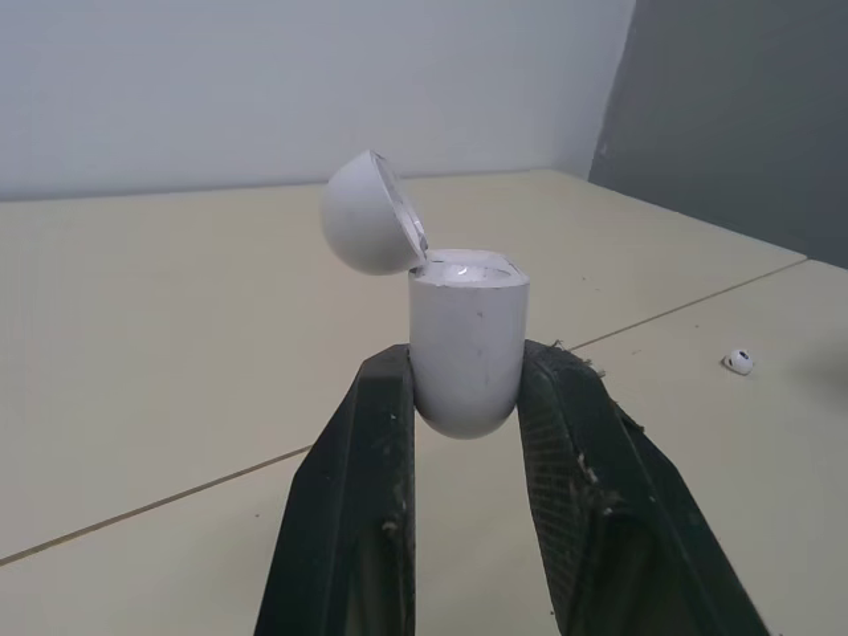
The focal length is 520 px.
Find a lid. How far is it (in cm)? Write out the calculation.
Pixel: (372, 225)
Opposite edges: (340, 169), (395, 272)
Apparent size = √((395 − 340)² + (272 − 169)²) = 117 px
Physical size ≈ 1.9 cm
Depth = focal length × physical size / apparent size = 520 × 1.9 / 117 = 8.4 cm
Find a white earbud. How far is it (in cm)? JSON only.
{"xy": [737, 361], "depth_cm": 32.7}
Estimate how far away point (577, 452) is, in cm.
6.4
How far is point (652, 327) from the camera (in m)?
0.371
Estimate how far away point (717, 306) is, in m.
0.423
